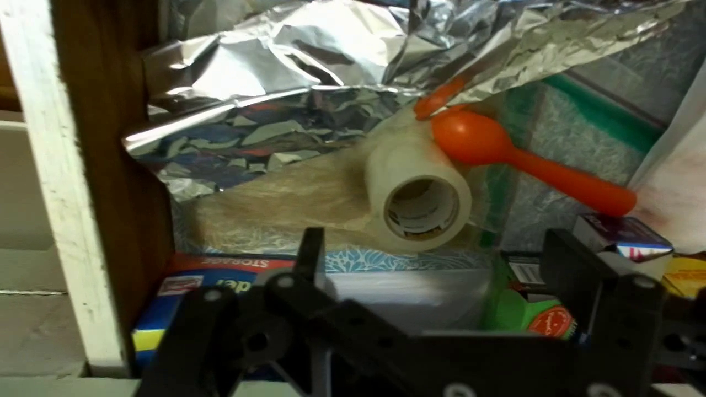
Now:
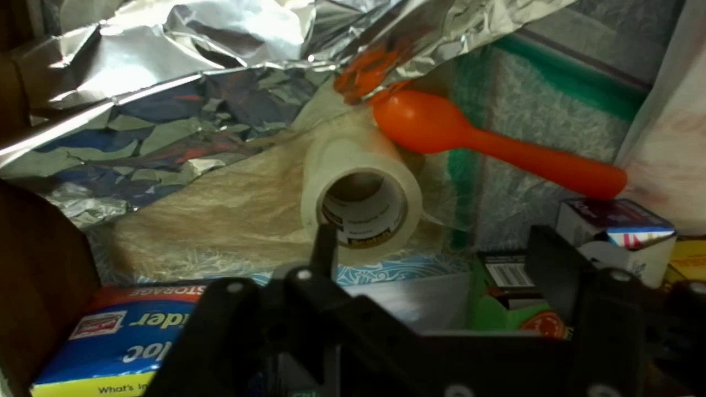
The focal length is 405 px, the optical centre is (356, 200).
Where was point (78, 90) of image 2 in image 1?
[193, 87]
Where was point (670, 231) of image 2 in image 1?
[668, 249]
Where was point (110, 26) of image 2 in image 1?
[228, 37]
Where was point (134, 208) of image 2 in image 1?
[221, 189]
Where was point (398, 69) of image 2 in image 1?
[462, 94]
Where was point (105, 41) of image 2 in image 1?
[222, 49]
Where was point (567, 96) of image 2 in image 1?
[595, 127]
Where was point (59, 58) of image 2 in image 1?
[180, 60]
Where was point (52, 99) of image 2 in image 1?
[168, 92]
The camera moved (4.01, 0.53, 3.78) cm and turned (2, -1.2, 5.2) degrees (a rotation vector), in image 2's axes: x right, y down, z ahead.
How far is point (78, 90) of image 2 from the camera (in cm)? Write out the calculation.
In image 1: (193, 87)
Lens distortion: small
Without the rotation = (193, 87) rotated by (-2, 1.2, -5.2) degrees = (195, 117)
Disparity in x = 195 - 78 = 117 px
Pixels from centre = 195 - 356 = -161 px
Depth = (focal length * move right - pixels from centre * move ahead) / disparity = (405 * 4.01 - (-161) * 3.78) / 117 = (1624.05 - (-608.58)) / 117 = 2232.63 / 117 = 19.1 cm
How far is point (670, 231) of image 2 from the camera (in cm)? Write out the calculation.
In image 1: (668, 249)
Lens distortion: small
Without the rotation = (668, 249) rotated by (-2, 1.2, -5.2) degrees = (687, 235)
Disparity in x = 687 - 670 = 17 px
Pixels from centre = 687 - 356 = 331 px
Depth = (focal length * move right - pixels from centre * move ahead) / disparity = (405 * 4.01 - 331 * 3.78) / 17 = (1624.05 - 1251.18) / 17 = 372.87 / 17 = 21.9 cm
